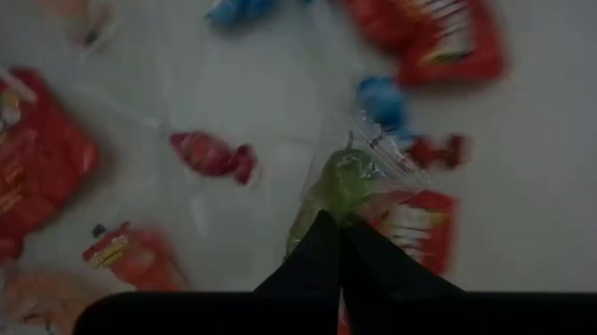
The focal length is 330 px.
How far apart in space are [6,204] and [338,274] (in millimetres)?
163

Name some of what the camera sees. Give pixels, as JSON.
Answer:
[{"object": "clear cellophane wrapper", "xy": [348, 182]}]

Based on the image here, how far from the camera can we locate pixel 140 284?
0.155 metres

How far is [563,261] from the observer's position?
0.524 feet

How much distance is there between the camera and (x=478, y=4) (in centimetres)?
15.0

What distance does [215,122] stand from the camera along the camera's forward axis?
16.7 cm

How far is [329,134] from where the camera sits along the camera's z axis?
165 millimetres

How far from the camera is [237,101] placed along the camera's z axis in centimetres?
16.7

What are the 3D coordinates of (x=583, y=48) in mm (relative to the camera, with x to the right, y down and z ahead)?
(148, -62, 166)

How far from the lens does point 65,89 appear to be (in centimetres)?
16.9

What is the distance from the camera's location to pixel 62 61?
6.68 inches

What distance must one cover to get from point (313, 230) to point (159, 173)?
0.107m

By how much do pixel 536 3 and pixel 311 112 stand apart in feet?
0.431

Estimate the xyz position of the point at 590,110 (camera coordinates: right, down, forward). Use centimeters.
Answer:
(15.0, -3.0, 16.4)
